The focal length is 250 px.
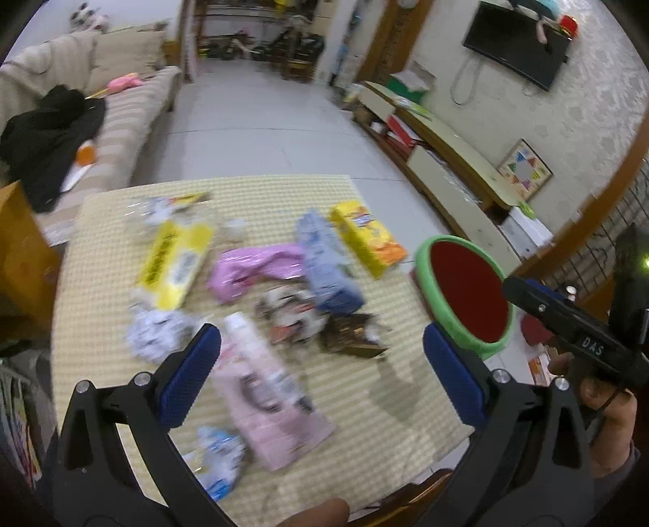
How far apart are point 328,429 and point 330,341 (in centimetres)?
10.1

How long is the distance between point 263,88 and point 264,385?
273.1cm

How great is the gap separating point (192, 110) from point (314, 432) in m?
2.068

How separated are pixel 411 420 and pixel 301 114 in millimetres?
2110

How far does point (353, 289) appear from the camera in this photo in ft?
0.881

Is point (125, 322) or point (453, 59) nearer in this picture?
point (125, 322)

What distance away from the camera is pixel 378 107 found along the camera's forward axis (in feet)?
5.416

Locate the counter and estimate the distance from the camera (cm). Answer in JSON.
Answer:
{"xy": [385, 438], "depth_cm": 22.3}

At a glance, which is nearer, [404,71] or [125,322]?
[125,322]

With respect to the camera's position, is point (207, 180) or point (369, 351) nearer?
point (369, 351)

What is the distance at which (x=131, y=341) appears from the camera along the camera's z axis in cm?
18.7

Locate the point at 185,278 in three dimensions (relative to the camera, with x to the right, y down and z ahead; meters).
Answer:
(-0.149, 0.027, 0.240)

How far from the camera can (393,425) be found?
23.5 centimetres

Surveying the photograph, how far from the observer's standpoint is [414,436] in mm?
229

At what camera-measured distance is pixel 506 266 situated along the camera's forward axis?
3.296 feet

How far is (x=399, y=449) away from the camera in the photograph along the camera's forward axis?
8.47 inches

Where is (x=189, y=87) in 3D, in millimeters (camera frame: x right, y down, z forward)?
(-1353, -1684, 1839)

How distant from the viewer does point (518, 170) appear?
111.5 cm
